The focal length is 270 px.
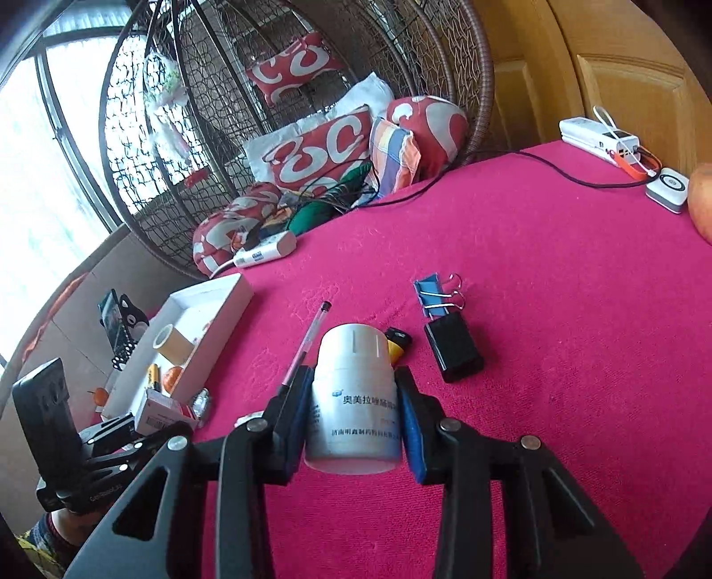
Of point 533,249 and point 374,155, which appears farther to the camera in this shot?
point 374,155

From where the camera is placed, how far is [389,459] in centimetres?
8.3

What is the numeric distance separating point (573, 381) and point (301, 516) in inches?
7.88

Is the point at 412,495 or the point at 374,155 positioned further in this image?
the point at 374,155

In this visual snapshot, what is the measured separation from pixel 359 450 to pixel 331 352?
0.136ft

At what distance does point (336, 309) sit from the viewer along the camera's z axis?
0.289 metres

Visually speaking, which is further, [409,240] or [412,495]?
[409,240]

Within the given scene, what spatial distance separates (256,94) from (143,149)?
480 mm

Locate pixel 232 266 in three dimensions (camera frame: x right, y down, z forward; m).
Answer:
(-0.258, -0.074, 0.545)

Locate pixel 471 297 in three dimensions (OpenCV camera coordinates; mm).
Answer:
(98, -3, 214)

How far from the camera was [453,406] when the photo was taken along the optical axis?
0.159m

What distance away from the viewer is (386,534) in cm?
11.6

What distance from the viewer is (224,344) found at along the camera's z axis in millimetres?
341

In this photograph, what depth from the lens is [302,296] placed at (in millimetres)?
338

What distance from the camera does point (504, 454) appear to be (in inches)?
2.55

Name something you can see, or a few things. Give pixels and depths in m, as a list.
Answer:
- white pill bottle (354,401): 0.091 m

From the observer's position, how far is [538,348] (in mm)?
153

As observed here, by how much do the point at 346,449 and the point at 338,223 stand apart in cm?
40.8
